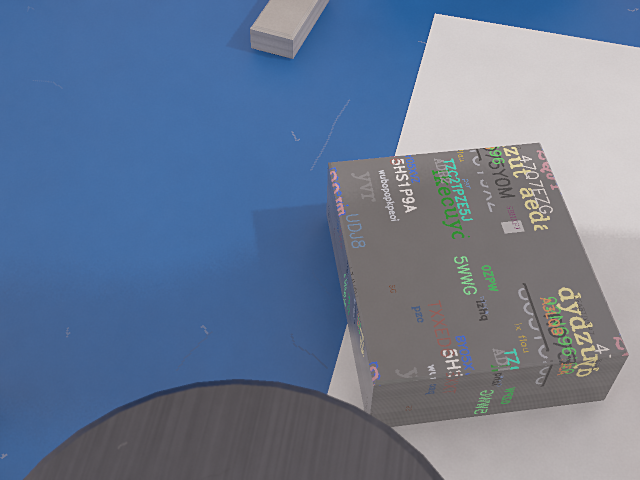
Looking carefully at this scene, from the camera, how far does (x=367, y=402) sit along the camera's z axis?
0.830ft

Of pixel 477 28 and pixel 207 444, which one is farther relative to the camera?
pixel 477 28

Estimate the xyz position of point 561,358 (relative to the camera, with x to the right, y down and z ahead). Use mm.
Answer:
(67, 33, 242)

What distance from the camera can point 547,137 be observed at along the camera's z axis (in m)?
0.335

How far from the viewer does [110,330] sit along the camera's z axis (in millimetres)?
280

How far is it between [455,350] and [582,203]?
0.101 metres

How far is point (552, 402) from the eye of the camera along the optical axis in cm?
26.1

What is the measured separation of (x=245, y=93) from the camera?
1.147 feet

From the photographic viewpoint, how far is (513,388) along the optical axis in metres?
0.250

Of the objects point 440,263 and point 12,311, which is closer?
point 440,263

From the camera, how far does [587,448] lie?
10.07 inches

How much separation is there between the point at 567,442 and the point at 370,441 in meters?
0.158

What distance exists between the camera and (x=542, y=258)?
0.866 feet

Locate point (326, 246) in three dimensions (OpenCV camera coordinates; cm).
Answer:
(0.2, 0.2, 30.2)

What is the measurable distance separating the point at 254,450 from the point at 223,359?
0.159 metres

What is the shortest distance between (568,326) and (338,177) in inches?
3.37

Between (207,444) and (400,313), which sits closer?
(207,444)
